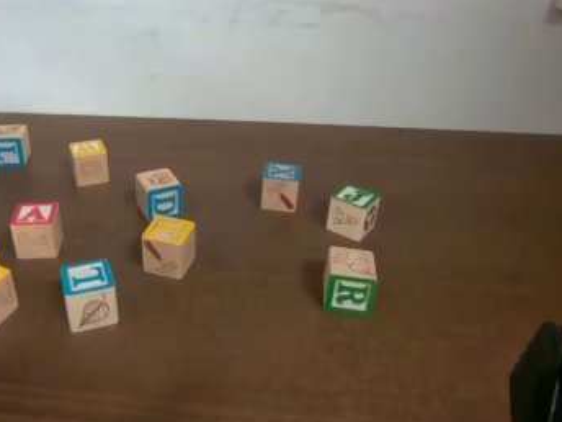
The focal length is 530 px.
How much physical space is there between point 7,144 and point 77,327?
24.1 centimetres

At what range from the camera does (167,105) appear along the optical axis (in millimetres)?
602

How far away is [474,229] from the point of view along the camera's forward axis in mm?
468

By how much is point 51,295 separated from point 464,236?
325 millimetres

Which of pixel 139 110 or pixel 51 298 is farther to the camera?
pixel 139 110

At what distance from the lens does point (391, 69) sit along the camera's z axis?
59.9cm

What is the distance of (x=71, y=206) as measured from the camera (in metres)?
0.437

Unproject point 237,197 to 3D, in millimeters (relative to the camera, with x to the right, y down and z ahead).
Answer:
(-40, -13, 476)

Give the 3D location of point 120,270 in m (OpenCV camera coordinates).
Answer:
(-0.116, 0.043, 0.374)

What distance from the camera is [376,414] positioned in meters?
0.300

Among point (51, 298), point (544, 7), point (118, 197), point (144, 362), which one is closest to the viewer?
point (144, 362)

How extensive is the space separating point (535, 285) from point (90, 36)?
18.90 inches

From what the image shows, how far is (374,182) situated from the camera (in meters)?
0.523

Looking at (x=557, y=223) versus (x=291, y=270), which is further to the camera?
(x=557, y=223)

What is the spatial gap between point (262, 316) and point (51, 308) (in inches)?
5.45

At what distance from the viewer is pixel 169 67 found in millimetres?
578

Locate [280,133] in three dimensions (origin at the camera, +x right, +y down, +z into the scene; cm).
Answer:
(-0.2, -8.8, 60.2)

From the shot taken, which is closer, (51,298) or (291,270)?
(51,298)

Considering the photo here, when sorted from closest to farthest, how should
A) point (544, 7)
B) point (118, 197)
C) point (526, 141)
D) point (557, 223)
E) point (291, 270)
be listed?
point (291, 270) → point (118, 197) → point (557, 223) → point (544, 7) → point (526, 141)

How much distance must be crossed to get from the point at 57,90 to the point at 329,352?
441mm

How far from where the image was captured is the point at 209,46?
569 millimetres

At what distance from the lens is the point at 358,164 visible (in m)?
0.551

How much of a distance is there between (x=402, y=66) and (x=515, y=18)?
119mm
